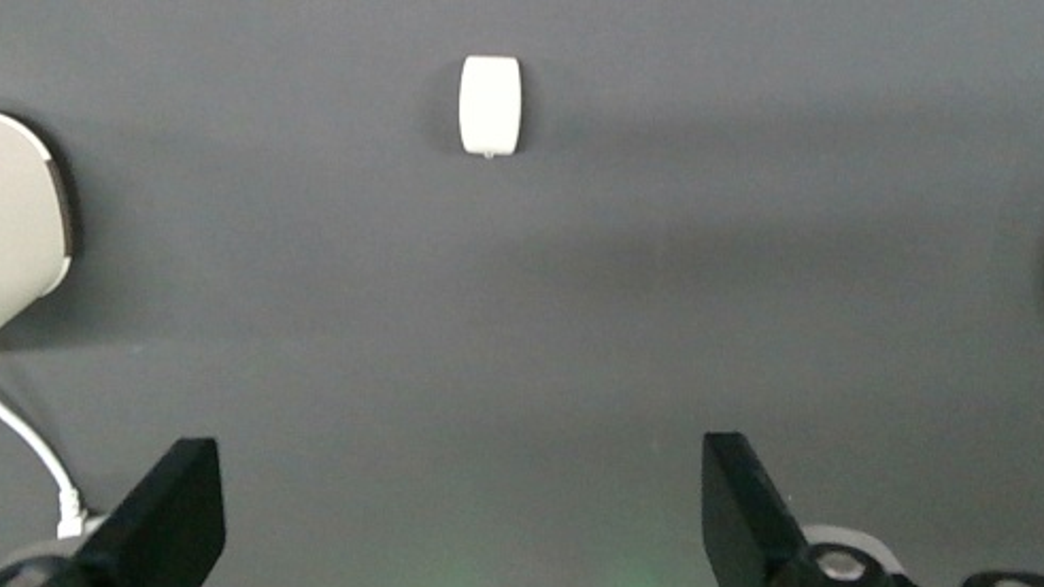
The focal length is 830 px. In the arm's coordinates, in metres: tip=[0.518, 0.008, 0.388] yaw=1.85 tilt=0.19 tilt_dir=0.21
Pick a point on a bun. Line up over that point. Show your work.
Bun: pixel (490, 105)
Where the gripper would land: (506, 118)
Gap right in the image ≈ -0.009 m
Gap up in the image ≈ 0.008 m
Image right, in the arm's axes = (cos(yaw), sin(yaw)) = (cos(1.85), sin(1.85)) = (-0.276, 0.961)
Image up, in the arm's axes = (-sin(yaw), cos(yaw)) = (-0.961, -0.276)
Move = gap right × image right + gap up × image up = -0.009 × (-0.276, 0.961) + 0.008 × (-0.961, -0.276) = (-0.005, -0.011) m
New position = tip + move = (0.518, 0.008) + (-0.005, -0.011) = (0.513, -0.003) m
Distance to move = √((-0.005)² + (-0.011)²) = 0.012 m
Lined up already (within 0.02 m)? 0.012 < 0.02, so yes
